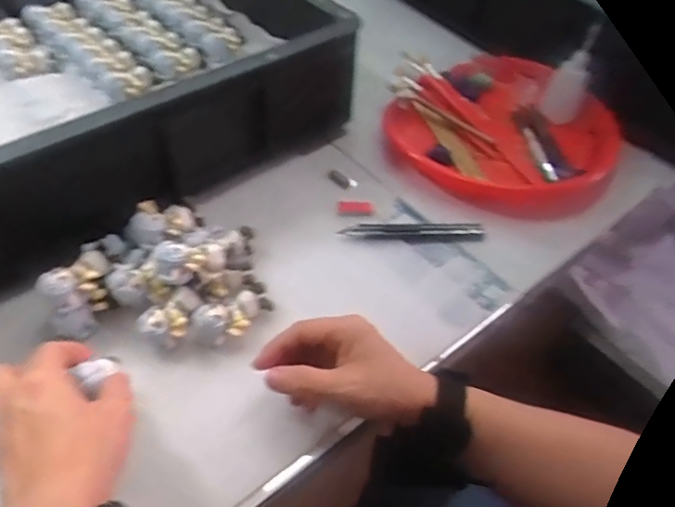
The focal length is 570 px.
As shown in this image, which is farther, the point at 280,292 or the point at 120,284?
the point at 280,292

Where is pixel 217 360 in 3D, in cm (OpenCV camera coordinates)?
(-9.4, 8.4, 44.7)

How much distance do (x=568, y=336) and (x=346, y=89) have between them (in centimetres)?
37.4

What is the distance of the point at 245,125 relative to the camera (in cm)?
53.1

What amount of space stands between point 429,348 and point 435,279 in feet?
0.236

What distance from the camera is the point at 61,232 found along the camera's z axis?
18.39 inches

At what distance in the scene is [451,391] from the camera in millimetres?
412

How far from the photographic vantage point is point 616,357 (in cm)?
65.9

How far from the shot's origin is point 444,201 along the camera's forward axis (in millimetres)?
586

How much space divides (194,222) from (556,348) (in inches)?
17.21

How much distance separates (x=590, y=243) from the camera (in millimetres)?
566

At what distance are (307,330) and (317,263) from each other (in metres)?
0.129

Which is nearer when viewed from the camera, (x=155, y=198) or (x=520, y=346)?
(x=155, y=198)

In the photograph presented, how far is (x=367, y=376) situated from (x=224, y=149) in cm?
26.4

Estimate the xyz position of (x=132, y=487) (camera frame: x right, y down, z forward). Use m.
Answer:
(-0.130, 0.147, 0.359)

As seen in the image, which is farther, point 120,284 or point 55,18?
point 55,18

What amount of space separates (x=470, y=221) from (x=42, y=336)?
397mm

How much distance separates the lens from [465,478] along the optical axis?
439mm

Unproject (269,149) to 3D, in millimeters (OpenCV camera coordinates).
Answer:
(-68, -104, 570)

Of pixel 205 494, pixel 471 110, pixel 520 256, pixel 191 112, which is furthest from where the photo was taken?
pixel 471 110

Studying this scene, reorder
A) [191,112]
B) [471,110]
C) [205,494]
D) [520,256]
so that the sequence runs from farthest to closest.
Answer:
[471,110] > [520,256] > [191,112] > [205,494]

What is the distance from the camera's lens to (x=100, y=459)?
11.21 inches

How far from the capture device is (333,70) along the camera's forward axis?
53.0 centimetres
